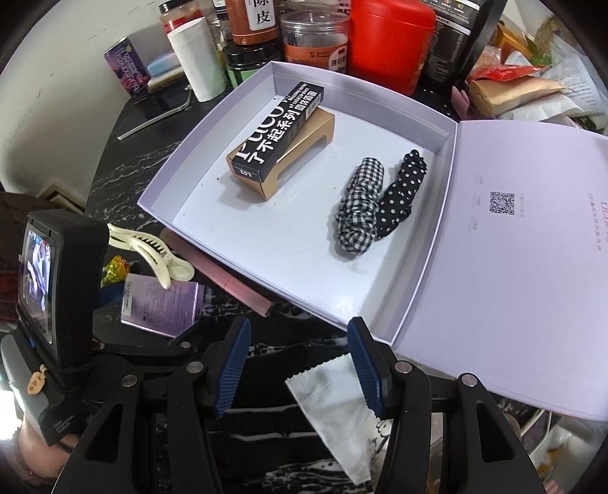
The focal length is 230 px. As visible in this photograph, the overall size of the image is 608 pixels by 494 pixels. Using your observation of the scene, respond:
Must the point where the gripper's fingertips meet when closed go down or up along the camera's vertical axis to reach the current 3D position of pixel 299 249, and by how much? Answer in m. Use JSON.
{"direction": "up", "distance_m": 0.045}

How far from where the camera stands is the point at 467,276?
107 mm

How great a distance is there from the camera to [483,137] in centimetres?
13.5

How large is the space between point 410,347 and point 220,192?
0.684 ft

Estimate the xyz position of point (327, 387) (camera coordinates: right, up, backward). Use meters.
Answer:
(0.023, -0.103, -0.168)

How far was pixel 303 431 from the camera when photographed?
0.160 meters

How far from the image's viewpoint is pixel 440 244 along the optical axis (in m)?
0.130

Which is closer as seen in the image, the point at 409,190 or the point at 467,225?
the point at 467,225

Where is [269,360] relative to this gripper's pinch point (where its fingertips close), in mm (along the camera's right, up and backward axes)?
(-25, -47, -50)

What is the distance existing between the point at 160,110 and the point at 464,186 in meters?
0.413

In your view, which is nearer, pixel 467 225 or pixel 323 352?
pixel 467 225

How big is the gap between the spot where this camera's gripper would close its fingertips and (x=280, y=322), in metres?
0.062

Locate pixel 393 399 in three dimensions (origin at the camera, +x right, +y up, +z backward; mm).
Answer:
(31, -47, -63)

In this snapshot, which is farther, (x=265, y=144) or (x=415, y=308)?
(x=265, y=144)

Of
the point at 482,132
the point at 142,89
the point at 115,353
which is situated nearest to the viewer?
the point at 115,353

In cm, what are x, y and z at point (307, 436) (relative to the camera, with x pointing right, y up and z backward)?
(0.7, -15.2, -15.8)

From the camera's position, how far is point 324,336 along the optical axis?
0.181m

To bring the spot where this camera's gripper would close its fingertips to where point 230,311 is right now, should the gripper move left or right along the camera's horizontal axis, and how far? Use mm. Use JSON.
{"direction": "left", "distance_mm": 60}

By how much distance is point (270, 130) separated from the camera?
162 mm

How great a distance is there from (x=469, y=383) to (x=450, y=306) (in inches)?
2.21

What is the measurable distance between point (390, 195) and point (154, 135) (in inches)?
12.74

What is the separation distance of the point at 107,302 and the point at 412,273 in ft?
0.864

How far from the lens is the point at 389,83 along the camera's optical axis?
8.43 inches

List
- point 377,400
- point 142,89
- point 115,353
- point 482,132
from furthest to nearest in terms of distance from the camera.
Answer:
point 142,89 > point 482,132 > point 115,353 > point 377,400

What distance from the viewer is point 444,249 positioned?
4.96 inches

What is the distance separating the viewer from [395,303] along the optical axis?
6.00 inches

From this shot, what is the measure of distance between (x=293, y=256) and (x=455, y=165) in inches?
6.22
